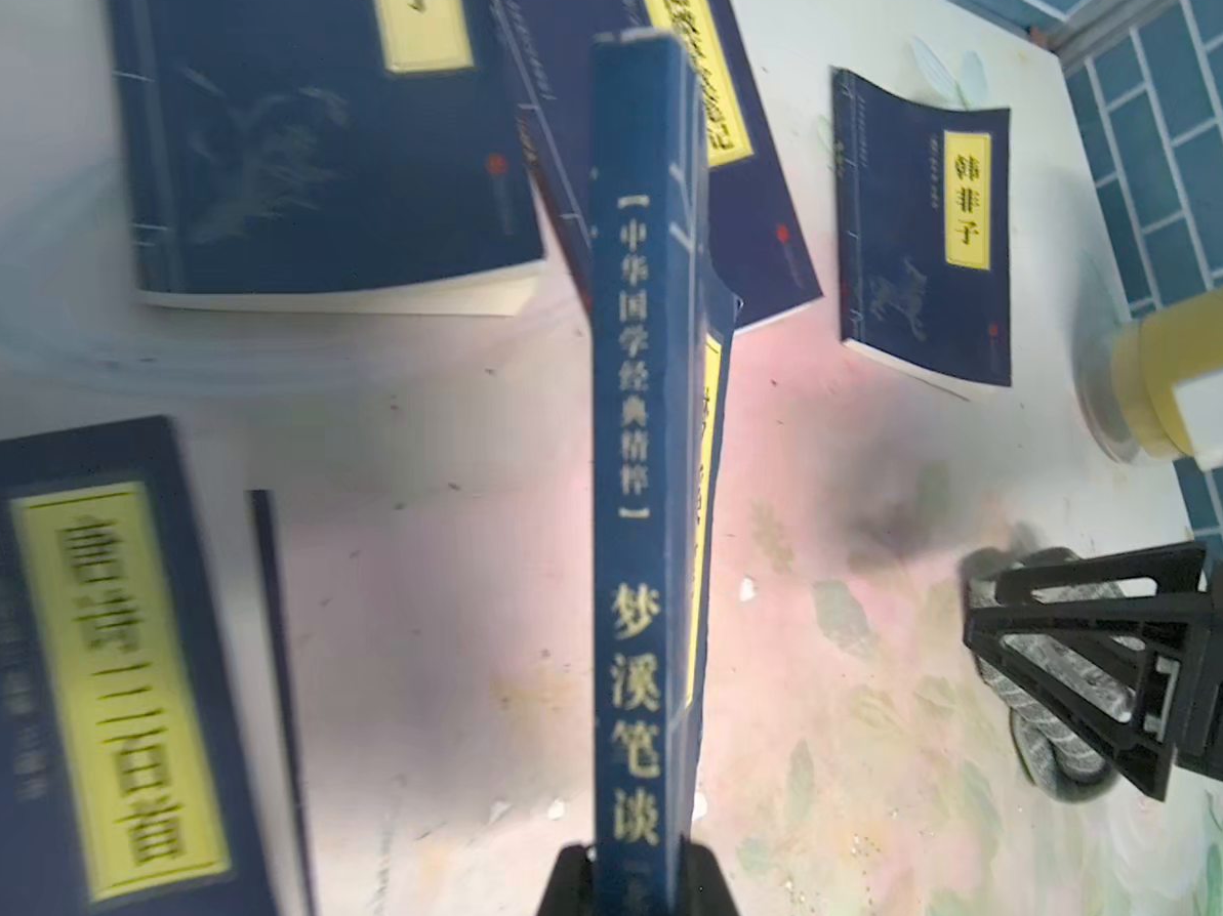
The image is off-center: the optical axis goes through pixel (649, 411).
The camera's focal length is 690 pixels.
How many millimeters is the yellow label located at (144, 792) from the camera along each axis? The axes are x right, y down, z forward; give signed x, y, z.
-116, 74, 165
